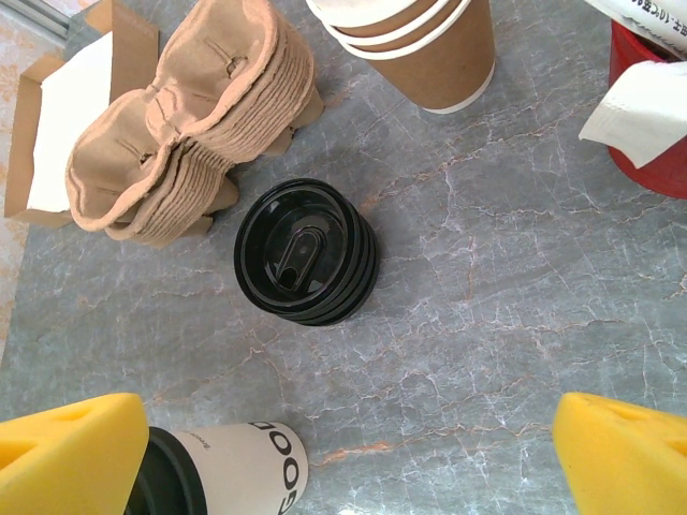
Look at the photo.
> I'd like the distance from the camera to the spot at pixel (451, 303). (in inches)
10.6in
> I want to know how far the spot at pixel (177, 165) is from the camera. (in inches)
12.1in
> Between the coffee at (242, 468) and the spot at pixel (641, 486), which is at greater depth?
the coffee at (242, 468)
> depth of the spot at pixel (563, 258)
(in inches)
9.5in
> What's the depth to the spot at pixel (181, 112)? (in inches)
11.8in
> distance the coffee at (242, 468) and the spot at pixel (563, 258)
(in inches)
8.7in
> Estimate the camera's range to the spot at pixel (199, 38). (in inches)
12.4in
